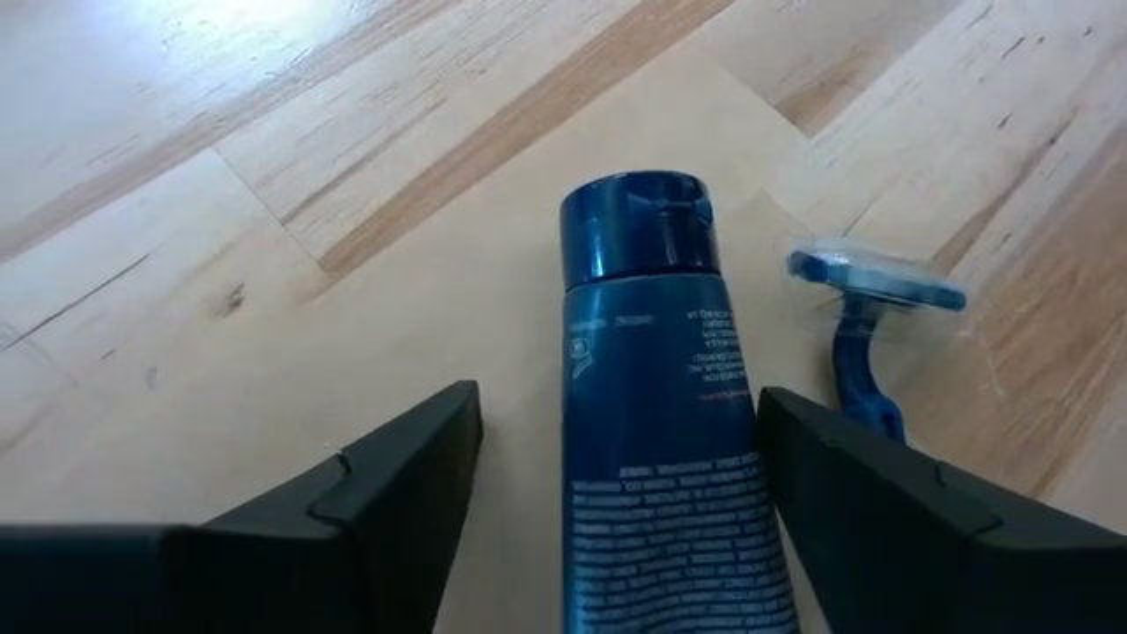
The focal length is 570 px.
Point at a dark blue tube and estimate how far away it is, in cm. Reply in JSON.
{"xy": [661, 460], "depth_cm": 8.5}
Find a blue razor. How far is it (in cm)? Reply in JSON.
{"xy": [867, 317], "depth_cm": 11.5}
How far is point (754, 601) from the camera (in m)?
0.08
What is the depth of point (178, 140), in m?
0.12
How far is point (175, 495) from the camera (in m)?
0.10
